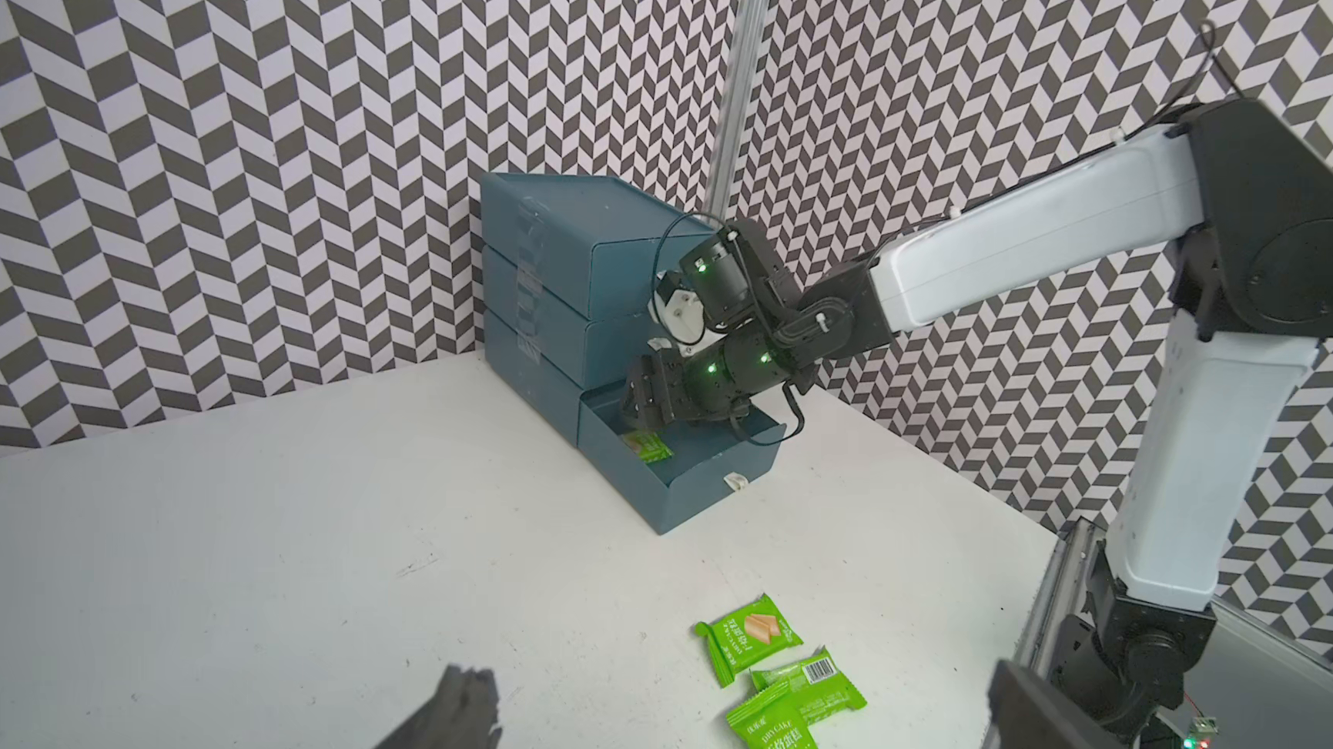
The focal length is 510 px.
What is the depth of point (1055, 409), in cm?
69.4
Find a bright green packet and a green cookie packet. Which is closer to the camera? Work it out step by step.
Bright green packet: at (768, 721), depth ~ 37.3 cm
Green cookie packet: at (747, 634), depth ~ 43.4 cm
Comparison: 37.3 < 43.4
Closer to the camera: bright green packet
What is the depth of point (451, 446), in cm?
54.4
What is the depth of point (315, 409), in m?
0.541
